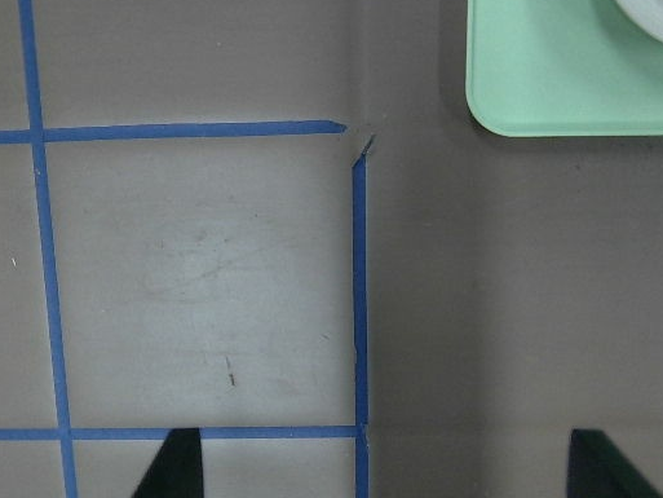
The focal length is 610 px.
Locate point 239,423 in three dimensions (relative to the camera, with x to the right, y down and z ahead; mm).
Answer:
(-74, 141, 489)

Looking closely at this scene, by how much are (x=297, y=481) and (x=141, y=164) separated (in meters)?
0.283

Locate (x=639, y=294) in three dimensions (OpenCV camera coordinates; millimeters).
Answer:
(234, 35, 460)

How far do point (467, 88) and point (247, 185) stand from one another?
0.176 m

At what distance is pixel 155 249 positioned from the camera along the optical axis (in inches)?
18.35

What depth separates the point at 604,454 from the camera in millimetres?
121

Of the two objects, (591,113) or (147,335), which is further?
(147,335)

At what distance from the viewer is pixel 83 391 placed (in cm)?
48.9

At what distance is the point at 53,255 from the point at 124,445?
16.5 centimetres

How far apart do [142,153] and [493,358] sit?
31.2cm

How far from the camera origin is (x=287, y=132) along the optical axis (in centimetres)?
44.9

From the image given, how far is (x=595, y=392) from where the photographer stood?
18.69 inches

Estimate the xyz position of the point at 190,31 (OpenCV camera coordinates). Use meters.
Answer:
(-0.102, -0.158, 0.439)

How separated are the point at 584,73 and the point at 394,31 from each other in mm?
140

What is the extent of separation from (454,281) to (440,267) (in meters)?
0.016

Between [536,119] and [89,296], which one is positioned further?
[89,296]

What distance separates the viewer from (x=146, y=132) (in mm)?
452

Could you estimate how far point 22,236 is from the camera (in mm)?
468

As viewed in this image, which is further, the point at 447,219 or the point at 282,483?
the point at 282,483

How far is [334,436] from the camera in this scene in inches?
19.24

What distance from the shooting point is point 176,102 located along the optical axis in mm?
447
